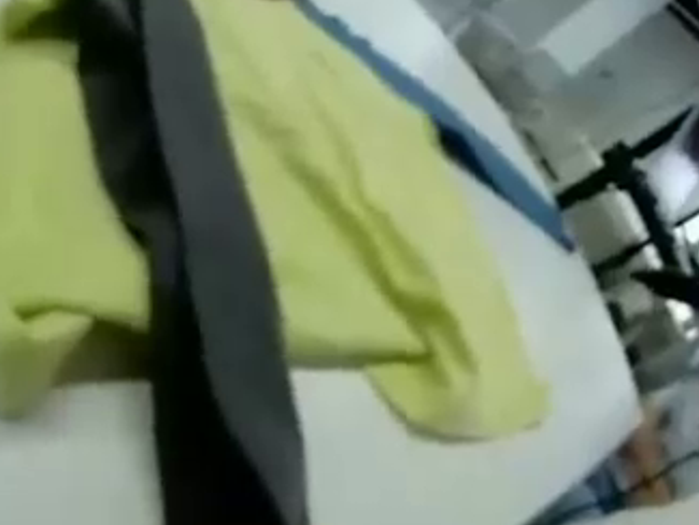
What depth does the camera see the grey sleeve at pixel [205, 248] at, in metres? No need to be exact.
Roughly 0.14 m.
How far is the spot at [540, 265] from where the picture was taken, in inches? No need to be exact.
Somewhere near 17 in.
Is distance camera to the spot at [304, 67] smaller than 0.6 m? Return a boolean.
true
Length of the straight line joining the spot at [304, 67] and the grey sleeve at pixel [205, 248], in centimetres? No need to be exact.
About 22 cm apart.
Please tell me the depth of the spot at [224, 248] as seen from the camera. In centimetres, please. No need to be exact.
The spot at [224, 248] sits about 15 cm away.
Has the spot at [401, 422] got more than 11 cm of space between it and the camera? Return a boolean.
true
